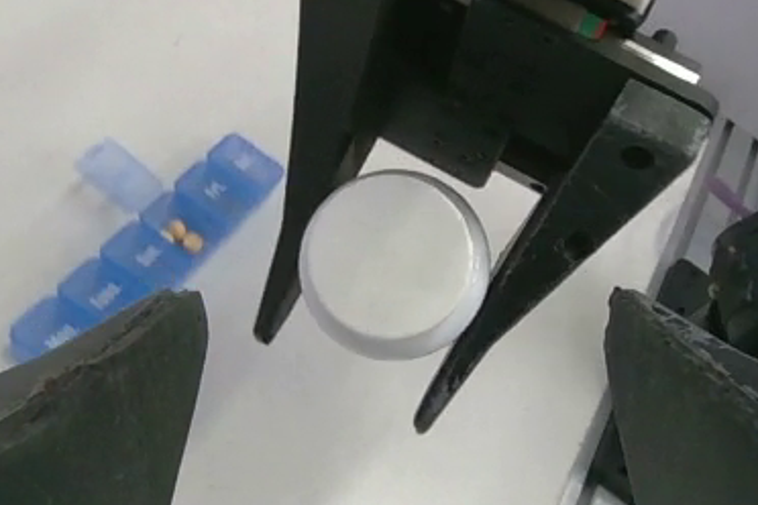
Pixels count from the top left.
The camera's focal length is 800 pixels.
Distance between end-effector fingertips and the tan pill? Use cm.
29.7 centimeters.

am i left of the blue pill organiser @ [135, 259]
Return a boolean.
False

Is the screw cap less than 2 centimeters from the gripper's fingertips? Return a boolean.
False

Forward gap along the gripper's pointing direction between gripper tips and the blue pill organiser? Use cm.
14.7 centimeters.

